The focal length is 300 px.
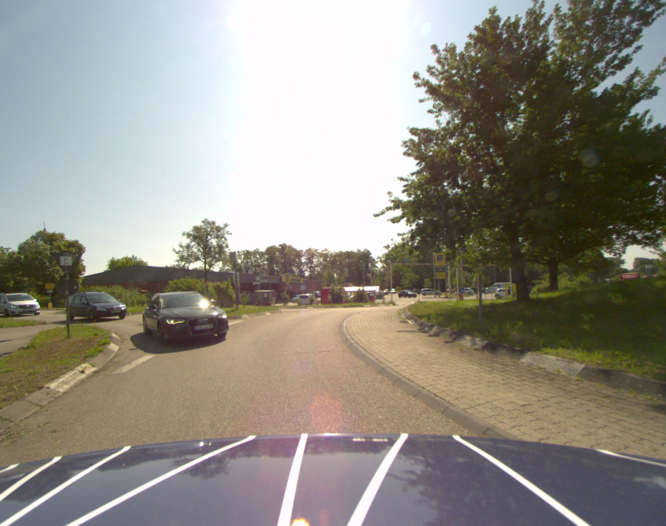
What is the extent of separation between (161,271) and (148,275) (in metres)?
2.96

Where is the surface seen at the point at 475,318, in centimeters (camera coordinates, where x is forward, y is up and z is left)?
(947, -175, -432)

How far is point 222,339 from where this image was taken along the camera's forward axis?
27.8ft

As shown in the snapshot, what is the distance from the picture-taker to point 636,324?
697cm

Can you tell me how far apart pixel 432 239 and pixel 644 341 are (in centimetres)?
533

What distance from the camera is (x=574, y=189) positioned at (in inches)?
312

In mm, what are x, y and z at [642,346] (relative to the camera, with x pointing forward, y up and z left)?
(5807, -1541, -5511)

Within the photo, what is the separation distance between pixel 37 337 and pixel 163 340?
7.19 metres

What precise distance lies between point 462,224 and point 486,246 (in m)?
9.91

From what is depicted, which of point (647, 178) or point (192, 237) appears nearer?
point (647, 178)

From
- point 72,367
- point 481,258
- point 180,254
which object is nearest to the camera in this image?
point 72,367

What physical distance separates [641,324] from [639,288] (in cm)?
407

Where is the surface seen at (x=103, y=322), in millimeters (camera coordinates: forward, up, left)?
(15338, -3340, 13080)

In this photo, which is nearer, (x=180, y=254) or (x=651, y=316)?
(x=651, y=316)

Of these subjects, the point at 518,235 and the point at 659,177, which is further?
the point at 518,235

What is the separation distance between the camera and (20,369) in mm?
5636

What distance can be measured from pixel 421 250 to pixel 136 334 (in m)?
10.9

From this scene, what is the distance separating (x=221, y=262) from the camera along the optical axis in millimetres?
17682

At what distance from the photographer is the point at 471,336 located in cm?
662

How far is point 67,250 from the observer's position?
1607 inches

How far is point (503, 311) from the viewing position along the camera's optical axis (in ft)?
35.6

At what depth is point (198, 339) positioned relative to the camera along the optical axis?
7525mm

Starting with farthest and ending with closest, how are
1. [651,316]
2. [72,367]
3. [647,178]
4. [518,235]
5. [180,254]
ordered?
[180,254], [518,235], [647,178], [651,316], [72,367]
